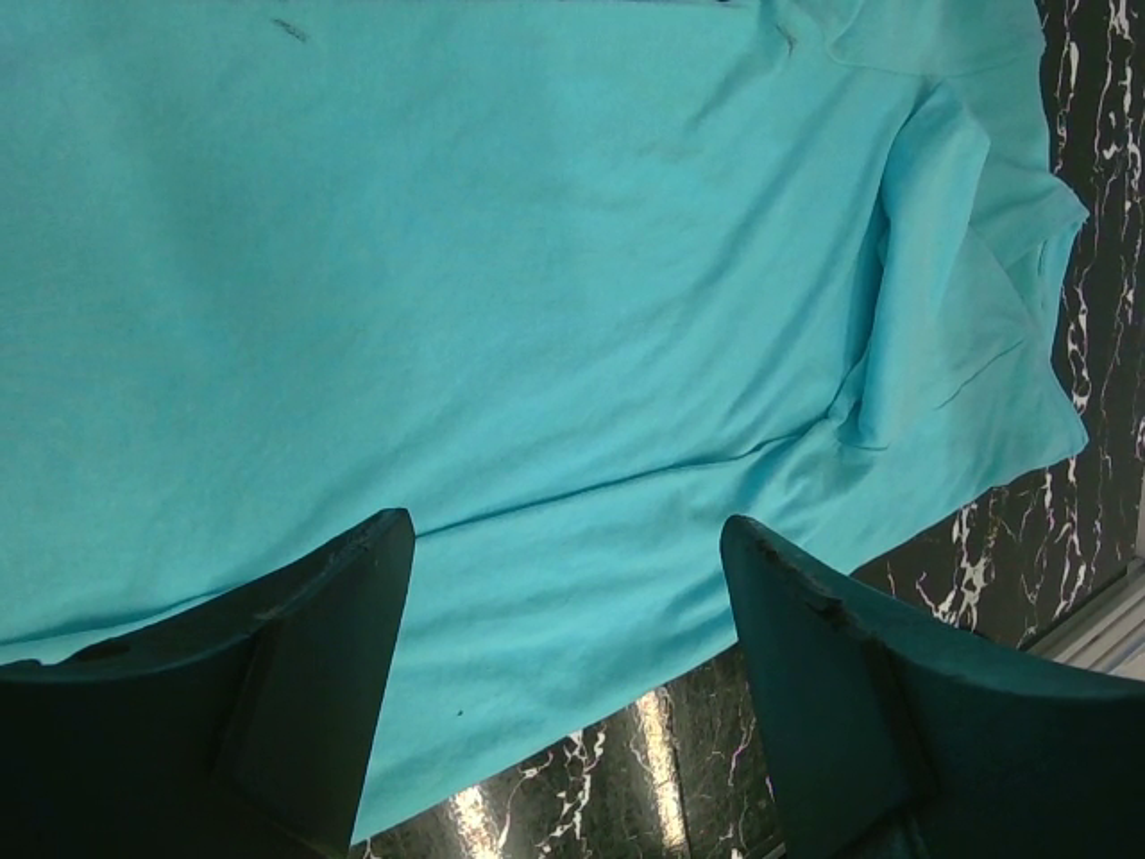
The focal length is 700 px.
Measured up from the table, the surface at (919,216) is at 22 mm.
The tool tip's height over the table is 129 mm.
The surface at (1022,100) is 0 mm above the table.
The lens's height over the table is 252 mm.
